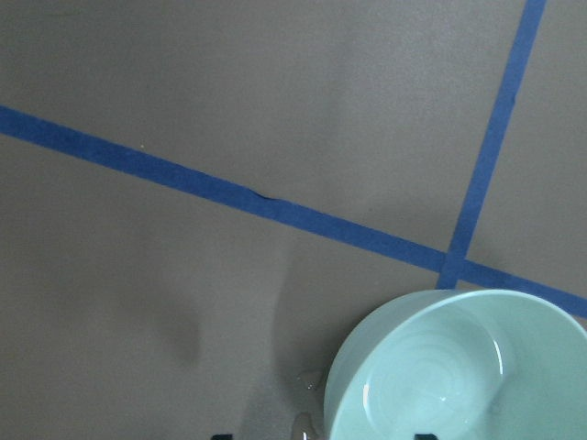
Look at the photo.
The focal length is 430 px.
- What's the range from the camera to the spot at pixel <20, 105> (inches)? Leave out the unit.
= 6.5
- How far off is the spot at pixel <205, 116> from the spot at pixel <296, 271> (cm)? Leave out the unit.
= 7.8
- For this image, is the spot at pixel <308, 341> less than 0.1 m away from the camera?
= No
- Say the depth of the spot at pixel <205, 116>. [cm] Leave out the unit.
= 17.8
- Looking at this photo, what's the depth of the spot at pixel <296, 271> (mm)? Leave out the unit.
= 191
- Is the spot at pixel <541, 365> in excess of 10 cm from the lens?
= Yes
